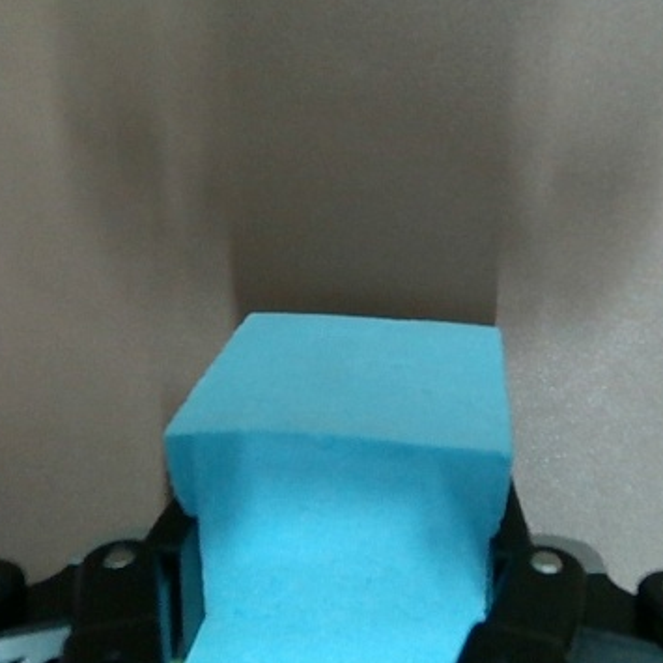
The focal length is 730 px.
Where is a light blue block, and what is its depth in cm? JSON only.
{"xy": [340, 445], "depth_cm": 11.9}
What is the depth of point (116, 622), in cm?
9.3
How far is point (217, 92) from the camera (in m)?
0.176
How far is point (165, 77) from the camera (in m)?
0.177
